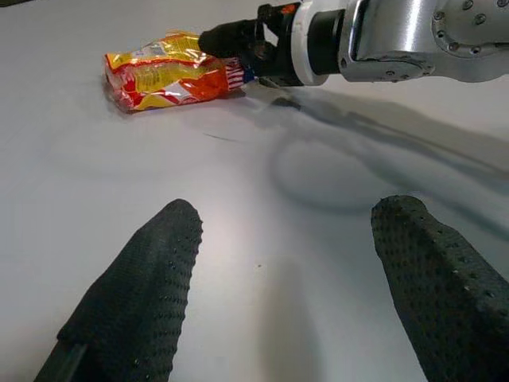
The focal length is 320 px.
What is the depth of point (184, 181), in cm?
19.4
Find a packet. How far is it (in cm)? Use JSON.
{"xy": [171, 71], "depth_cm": 26.5}
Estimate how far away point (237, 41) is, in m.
0.257
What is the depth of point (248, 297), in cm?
14.0
